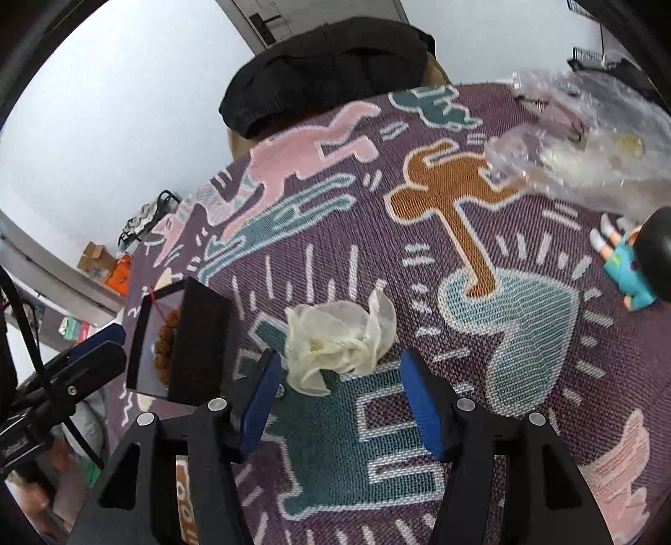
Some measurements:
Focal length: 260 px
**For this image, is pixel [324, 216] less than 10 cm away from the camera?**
No.

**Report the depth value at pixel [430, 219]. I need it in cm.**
21.1 cm.

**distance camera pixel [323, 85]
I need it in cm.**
41.8 cm.

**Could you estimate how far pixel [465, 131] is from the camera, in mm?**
246 mm.

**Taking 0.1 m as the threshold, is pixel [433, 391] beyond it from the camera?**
No.

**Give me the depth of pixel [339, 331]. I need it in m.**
0.182 m.

